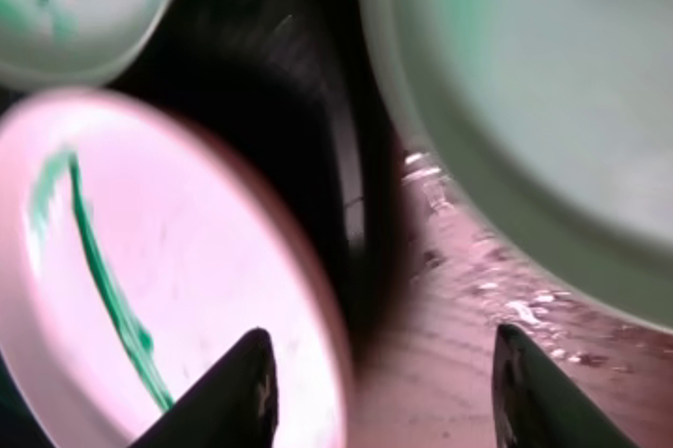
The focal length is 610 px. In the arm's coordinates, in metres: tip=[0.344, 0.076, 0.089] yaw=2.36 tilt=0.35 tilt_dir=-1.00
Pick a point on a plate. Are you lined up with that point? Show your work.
Plate: at (130, 280)
Where the gripper would land: (479, 174)
Error right in the image ~ -0.141 m
Error up in the image ~ -0.069 m
Image right, in the arm's axes = (cos(yaw), sin(yaw)) = (cos(2.36), sin(2.36)) = (-0.710, 0.704)
Image up, in the arm's axes = (-sin(yaw), cos(yaw)) = (-0.704, -0.710)
Move = error right * image right + error up * image up = -0.141 * (-0.710, 0.704) + (-0.069) * (-0.704, -0.710) = (0.149, -0.050) m
Target = tip + move = (0.344, 0.076) + (0.149, -0.050) = (0.493, 0.026) m
Distance to move = sqrt(0.149**2 + (-0.050)**2) = 0.157 m
Lined up (within 0.02 m)? 0.157 >= 0.02, so no
